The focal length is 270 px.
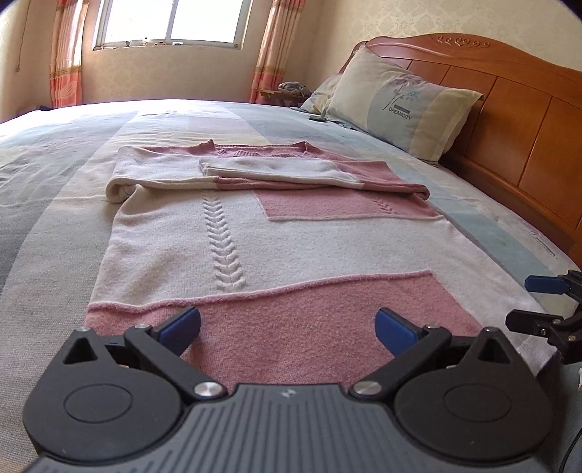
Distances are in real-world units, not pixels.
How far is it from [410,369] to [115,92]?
2.71 metres

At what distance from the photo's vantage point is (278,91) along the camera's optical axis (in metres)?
1.73

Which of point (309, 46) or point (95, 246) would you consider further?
point (309, 46)

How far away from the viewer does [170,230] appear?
0.22 metres

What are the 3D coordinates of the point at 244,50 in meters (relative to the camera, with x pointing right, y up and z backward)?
(-0.400, 1.797, -2.003)

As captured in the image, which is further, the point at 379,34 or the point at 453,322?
the point at 379,34

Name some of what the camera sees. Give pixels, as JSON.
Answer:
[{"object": "bed", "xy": [54, 174]}]

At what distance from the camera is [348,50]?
65.50 inches

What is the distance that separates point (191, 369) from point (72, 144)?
1.861 ft

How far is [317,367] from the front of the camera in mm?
143

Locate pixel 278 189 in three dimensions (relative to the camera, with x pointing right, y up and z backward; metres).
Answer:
(-0.013, 0.073, -0.342)

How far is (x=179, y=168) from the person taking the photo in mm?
338

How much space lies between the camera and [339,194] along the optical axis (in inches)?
14.19

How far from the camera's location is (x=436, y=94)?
2.449 feet

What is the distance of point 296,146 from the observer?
20.78 inches

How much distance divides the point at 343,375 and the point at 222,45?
8.858 feet

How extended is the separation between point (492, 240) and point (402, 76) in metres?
0.83

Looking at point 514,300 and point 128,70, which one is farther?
point 128,70
